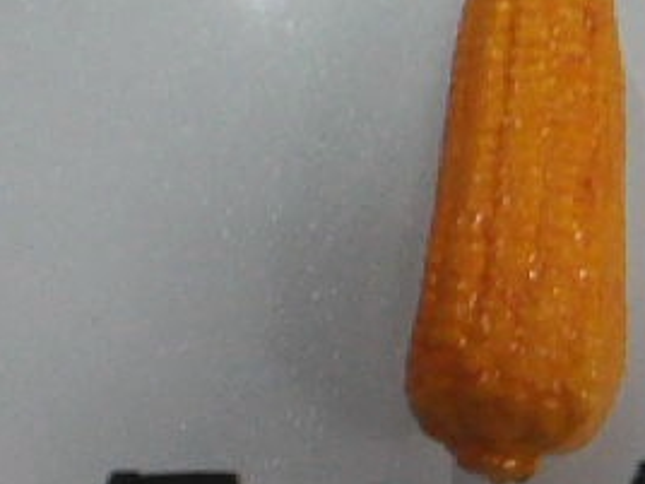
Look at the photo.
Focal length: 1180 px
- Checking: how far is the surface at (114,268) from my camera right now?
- 0.303 m
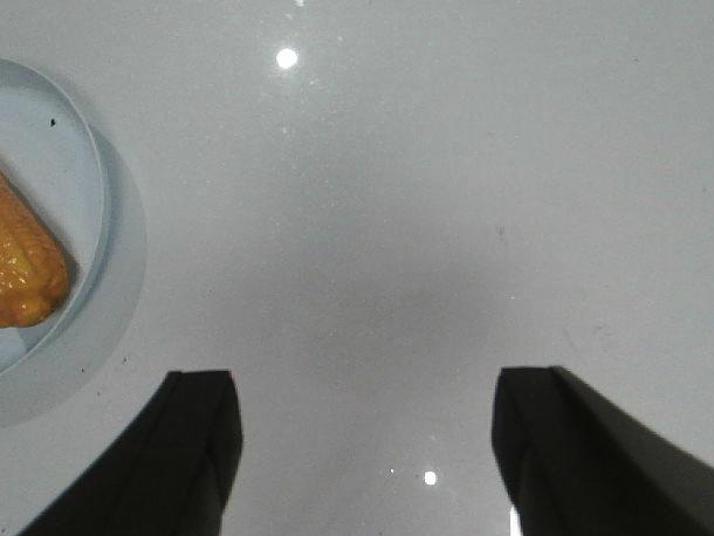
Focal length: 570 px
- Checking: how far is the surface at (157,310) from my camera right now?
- 0.300 m
